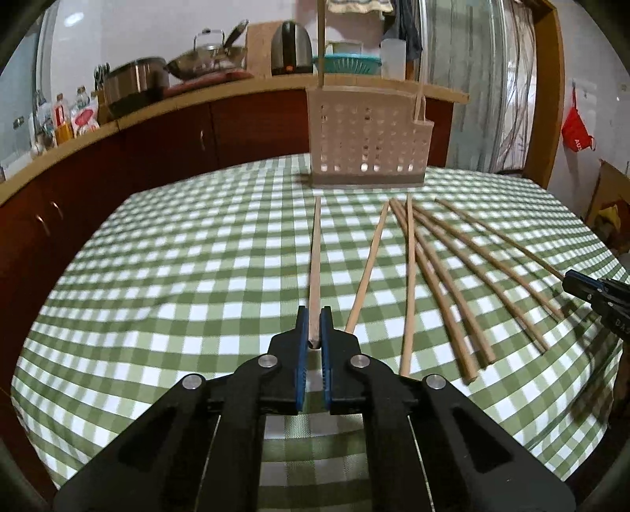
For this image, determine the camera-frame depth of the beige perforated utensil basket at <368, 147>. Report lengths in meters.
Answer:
0.306m.
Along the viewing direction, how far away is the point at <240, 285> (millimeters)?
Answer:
196mm.
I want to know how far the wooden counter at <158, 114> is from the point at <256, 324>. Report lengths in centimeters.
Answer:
73.5cm.
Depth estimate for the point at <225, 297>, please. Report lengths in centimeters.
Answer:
18.5cm.
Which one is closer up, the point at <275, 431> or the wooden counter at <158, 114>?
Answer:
The point at <275, 431>.
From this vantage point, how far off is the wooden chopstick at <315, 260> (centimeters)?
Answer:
21.0cm.
